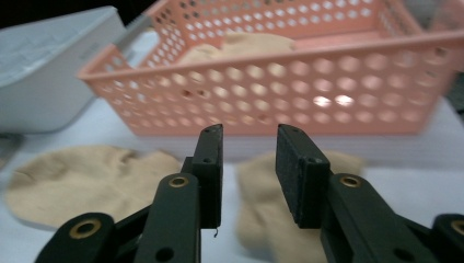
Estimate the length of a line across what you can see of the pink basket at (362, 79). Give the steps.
Physical size: about 27.7 cm
Edges: (84, 67), (457, 67)
Size in the image = 457 - 84 = 373 px
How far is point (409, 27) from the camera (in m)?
0.206
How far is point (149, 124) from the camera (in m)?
0.237
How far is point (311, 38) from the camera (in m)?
0.320
